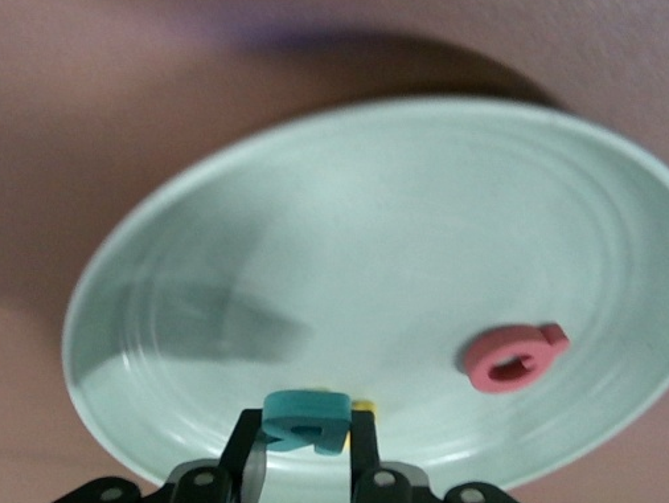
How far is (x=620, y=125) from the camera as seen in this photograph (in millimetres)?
143

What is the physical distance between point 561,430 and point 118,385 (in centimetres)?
17.5

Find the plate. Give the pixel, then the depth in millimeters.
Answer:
(388, 228), 152 millimeters

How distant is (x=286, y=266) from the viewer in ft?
0.520

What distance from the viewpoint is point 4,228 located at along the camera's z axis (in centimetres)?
14.9

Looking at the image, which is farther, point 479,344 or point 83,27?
point 479,344

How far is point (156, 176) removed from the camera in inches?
5.55

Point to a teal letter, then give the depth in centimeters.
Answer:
(306, 420), 14.1 centimeters

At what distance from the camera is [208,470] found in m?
0.119

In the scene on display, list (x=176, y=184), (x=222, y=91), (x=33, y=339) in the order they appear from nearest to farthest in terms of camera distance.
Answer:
1. (x=176, y=184)
2. (x=222, y=91)
3. (x=33, y=339)

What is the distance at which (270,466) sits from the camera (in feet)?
0.734

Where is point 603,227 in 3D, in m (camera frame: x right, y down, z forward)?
(0.081, -0.007, 0.153)

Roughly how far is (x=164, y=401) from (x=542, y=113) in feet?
0.519

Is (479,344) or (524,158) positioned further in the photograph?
(479,344)

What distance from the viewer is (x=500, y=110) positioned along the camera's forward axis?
0.104 metres

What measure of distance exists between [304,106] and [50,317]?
0.114 metres

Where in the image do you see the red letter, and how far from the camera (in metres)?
(517, 358), 0.197 metres

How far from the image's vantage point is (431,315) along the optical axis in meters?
0.180

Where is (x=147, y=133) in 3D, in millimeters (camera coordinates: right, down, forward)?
(-48, -31, 133)

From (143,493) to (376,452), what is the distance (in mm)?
167
